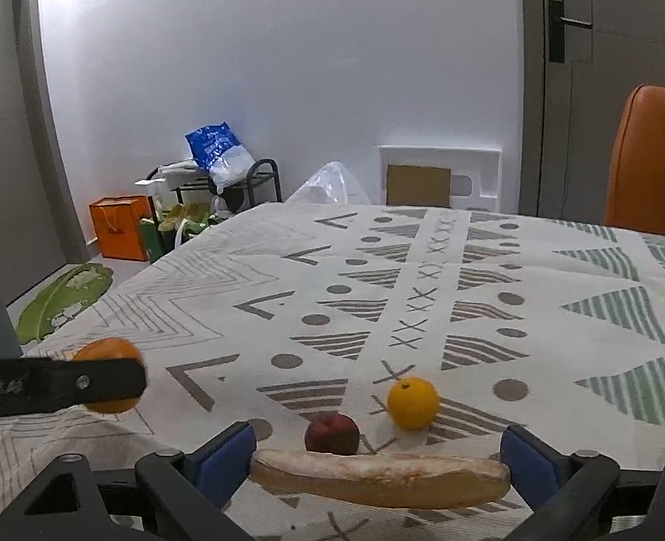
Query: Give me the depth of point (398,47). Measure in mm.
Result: 1533 mm from the camera.
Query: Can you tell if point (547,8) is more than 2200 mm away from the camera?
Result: no
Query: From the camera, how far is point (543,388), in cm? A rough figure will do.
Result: I'd estimate 22 cm.
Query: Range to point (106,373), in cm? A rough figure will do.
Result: About 16 cm.
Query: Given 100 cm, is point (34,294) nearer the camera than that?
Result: no
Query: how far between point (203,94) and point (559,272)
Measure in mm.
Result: That's roughly 1998 mm.
